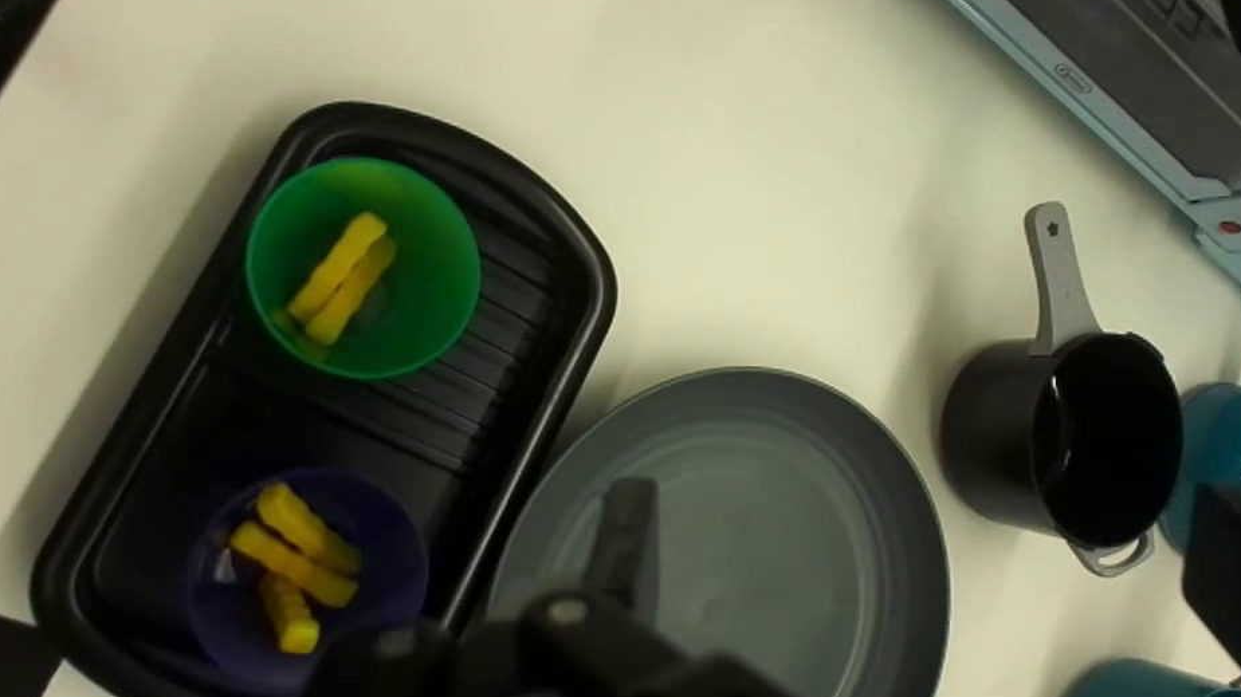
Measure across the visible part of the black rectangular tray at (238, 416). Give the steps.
Physical size ≈ 15.3 cm
Edges: (164, 339), (505, 536)
Size in the image = √((505 − 164)² + (536 − 339)²) = 394 px
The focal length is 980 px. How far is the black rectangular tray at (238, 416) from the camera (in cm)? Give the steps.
Distance = focal length × physical size ÷ size in the image = 980 × 15.3 ÷ 394 = 38.1 cm
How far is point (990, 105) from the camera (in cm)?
57.4
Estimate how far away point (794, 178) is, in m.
0.517
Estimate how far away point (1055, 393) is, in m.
0.583
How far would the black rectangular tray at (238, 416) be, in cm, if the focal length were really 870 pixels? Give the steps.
Distance = focal length × physical size ÷ size in the image = 870 × 15.3 ÷ 394 = 33.8 cm
